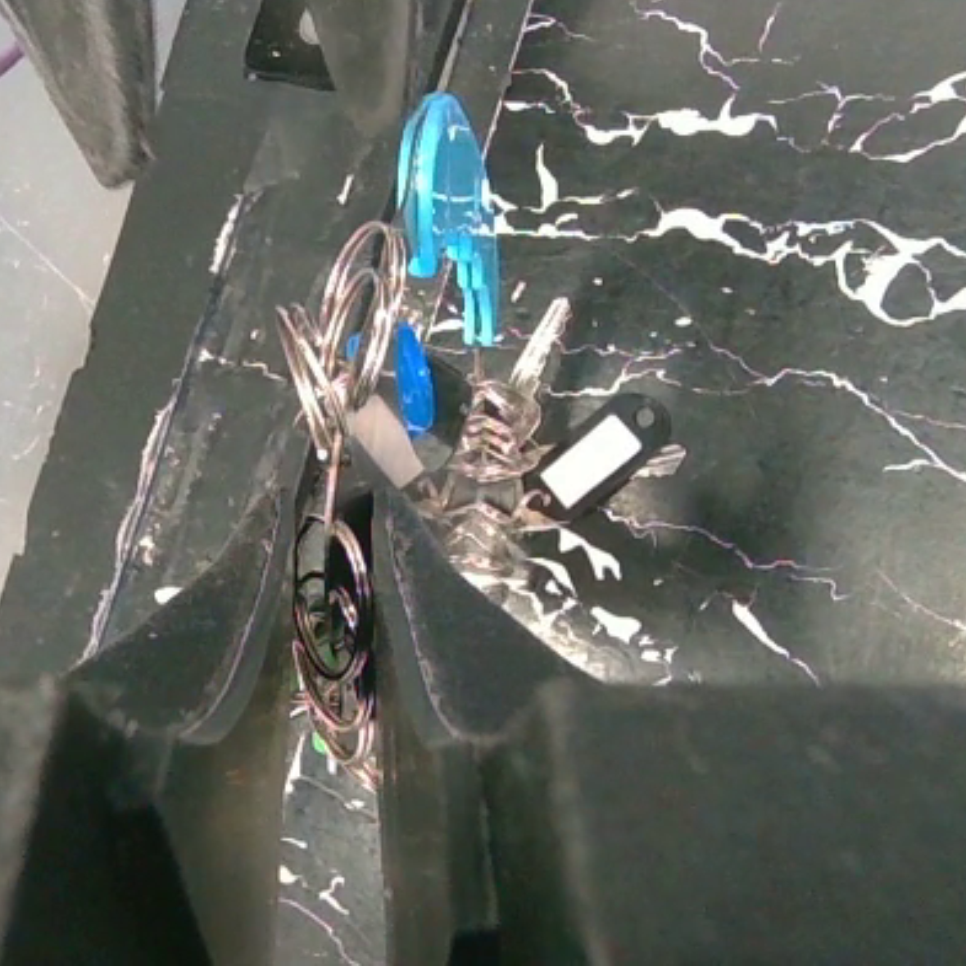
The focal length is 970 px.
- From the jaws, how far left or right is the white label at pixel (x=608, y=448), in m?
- 0.081 m to the right.
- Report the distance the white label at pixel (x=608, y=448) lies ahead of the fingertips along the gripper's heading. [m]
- 0.094 m.
